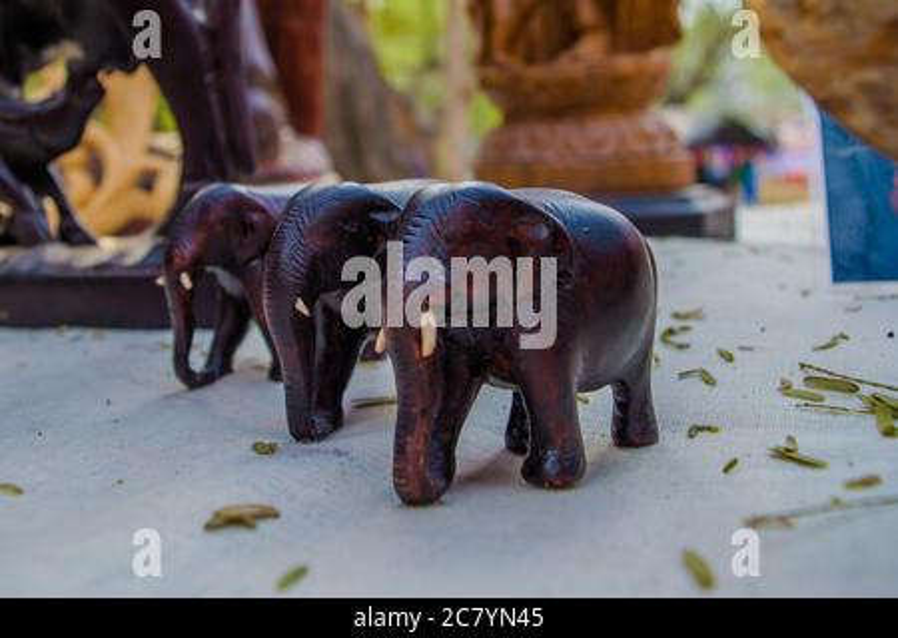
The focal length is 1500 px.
1. Whats the length of the scattered leaves at (240, 517)
Looks like 0.7 in.
2. From this vantage point, how far off is the scattered leaves at (240, 517)?
It's roughly 14.3 in from the lens.
3. How far back from the lens is the wooden elephant figurine at (499, 351)?
Its depth is about 14.8 in.
